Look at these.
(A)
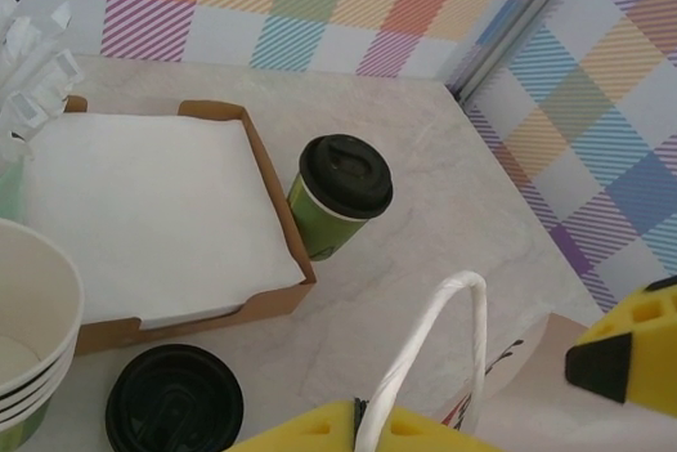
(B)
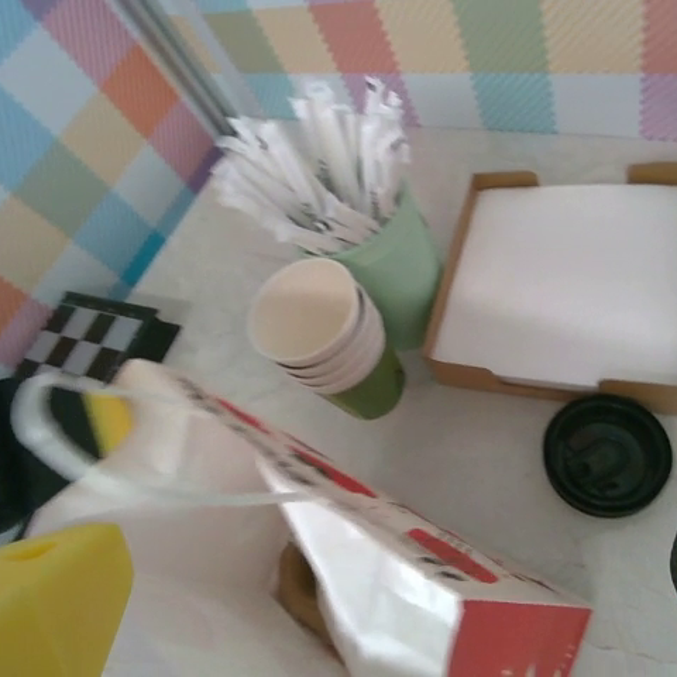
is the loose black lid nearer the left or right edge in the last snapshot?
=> Right.
